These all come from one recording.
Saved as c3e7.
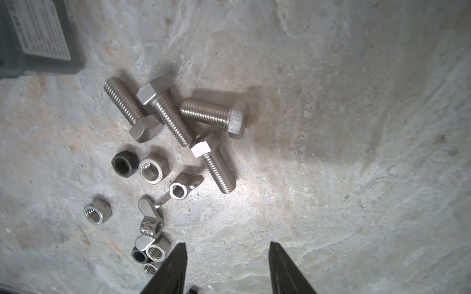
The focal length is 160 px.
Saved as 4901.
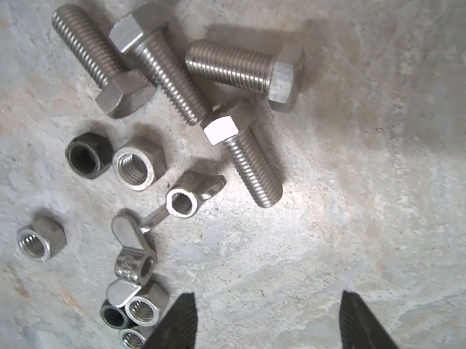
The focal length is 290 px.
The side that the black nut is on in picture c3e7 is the left.
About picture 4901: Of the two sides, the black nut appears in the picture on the left.
